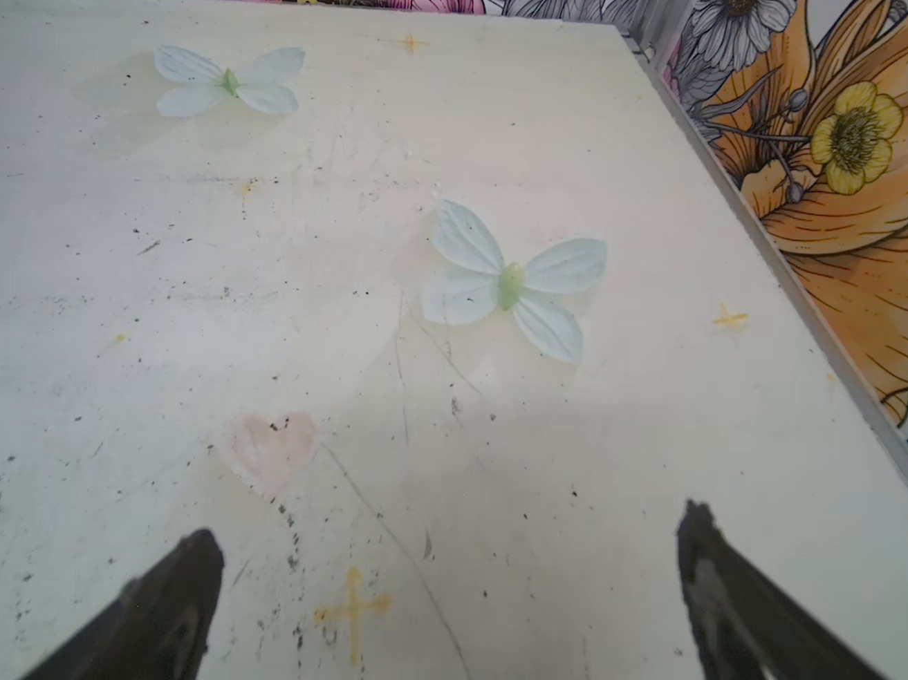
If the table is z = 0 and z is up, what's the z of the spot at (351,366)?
0.0 cm
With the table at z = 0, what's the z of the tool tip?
8.9 cm
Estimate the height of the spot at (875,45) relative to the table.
8.1 cm
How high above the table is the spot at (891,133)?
5.5 cm
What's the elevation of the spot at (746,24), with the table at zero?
4.0 cm
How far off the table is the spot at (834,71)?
5.8 cm
